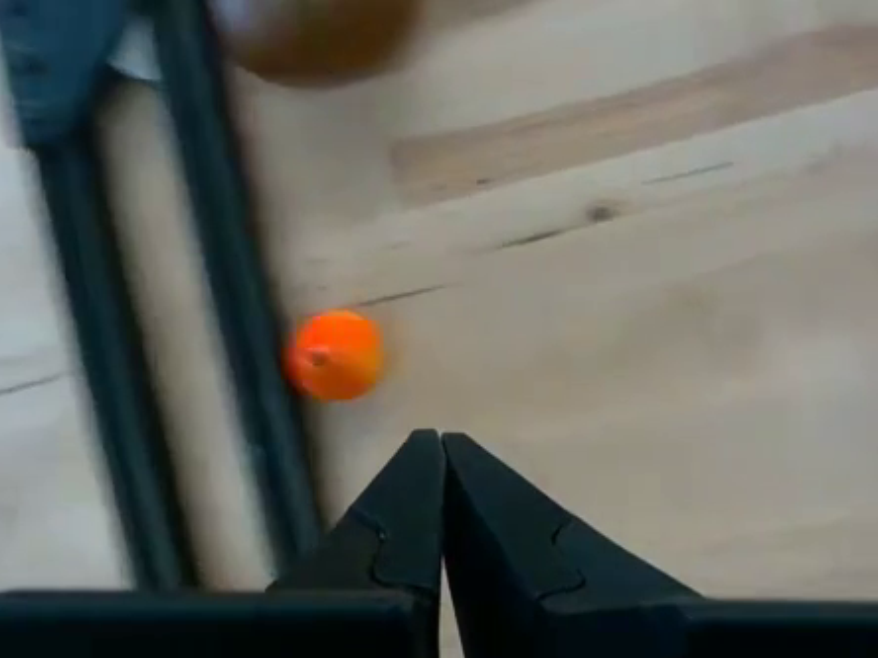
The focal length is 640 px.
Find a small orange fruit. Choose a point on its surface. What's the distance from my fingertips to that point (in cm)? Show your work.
Where the fingertips would meet: pixel (439, 473), depth ~ 11.0 cm
Small orange fruit: pixel (335, 356), depth ~ 20.6 cm
Ahead = object depth - fingertip depth = 20.6 - 11.0 = 9.6 cm
Right of the fingertips ~ -2.5 cm
Down from the fingertips ~ -2.1 cm
Distance = sqrt(ahead**2 + right**2 + down**2) = sqrt(9.6**2 + (-2.5)**2 + (-2.1)**2) = 10.1 cm
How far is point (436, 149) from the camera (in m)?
0.223
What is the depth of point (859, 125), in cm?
19.9
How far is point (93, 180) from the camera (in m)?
0.232
